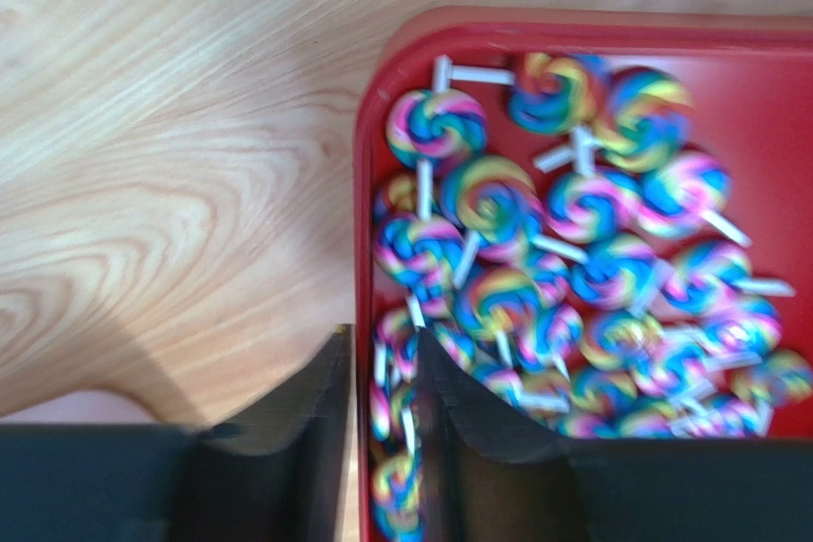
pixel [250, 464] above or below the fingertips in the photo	below
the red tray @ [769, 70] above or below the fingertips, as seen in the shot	above
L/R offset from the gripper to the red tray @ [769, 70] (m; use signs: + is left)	-0.102
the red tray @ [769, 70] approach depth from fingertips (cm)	4.4
